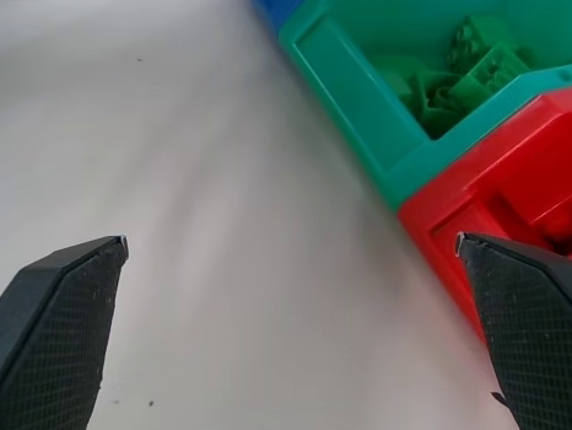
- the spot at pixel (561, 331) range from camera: 2.8 inches.
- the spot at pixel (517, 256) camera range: 3.3 inches.
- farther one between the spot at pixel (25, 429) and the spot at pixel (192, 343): The spot at pixel (192, 343).
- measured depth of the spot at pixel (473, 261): 3.9 inches.
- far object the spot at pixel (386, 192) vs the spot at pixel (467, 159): The spot at pixel (386, 192).
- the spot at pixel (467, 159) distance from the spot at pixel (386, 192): 1.4 inches.
